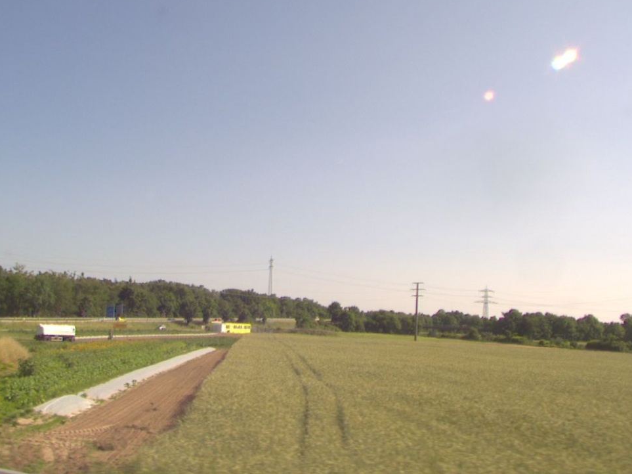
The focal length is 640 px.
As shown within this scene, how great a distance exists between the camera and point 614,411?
32.2 m

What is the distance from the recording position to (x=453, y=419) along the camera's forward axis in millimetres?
25942

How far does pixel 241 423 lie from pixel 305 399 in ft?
28.5

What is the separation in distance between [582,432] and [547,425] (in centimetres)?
175

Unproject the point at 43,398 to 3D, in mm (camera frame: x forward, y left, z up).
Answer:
(29544, 13333, -7517)

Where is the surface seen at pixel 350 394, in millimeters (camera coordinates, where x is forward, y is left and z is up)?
(31727, -1630, -7433)

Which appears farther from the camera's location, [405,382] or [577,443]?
[405,382]

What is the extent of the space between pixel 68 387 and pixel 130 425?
1122 cm

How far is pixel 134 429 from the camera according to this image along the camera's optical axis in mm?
25506

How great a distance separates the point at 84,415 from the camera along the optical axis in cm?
2774

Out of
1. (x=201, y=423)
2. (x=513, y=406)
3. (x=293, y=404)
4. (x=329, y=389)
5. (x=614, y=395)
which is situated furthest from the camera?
(x=614, y=395)

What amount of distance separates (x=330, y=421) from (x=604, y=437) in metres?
9.43

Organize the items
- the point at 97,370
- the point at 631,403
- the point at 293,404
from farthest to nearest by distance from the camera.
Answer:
the point at 97,370 → the point at 631,403 → the point at 293,404

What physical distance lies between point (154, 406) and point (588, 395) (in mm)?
24656

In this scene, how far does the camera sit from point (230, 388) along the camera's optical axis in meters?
30.9

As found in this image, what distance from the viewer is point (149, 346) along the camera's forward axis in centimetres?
7389

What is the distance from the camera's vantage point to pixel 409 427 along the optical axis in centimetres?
2287

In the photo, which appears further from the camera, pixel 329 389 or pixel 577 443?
pixel 329 389

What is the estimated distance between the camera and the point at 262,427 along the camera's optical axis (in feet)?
71.5

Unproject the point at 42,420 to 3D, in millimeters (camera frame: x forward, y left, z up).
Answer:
(25219, 11428, -7364)

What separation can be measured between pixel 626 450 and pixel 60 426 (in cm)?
1991

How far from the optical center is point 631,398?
127 ft

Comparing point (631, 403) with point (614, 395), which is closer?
point (631, 403)
